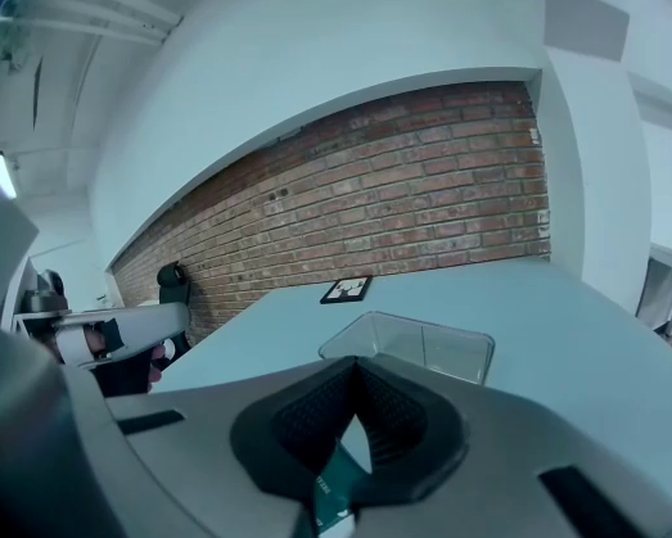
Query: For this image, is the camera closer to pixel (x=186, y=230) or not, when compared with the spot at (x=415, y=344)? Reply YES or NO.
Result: NO
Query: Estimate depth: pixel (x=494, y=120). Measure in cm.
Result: 44.1 centimeters
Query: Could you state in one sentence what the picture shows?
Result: The picture shows a gripper grasping a green and white item above a light-coloured table with a clear compartmented container, in a room with a brick and white wall.
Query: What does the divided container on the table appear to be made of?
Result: Clear plastic.
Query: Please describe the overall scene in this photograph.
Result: The view looks past a gripper, whose dark jaws hold a green and white item, toward a pale table bearing a transparent divided tray and a small dark-framed object. Behind the table is a recessed brick section set within a white wall. At the left, part of a person's hand, a black chair and other equipment are visible.
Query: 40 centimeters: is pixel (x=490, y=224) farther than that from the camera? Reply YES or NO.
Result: YES
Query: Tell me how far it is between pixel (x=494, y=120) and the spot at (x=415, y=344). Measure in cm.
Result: 78.6 centimeters
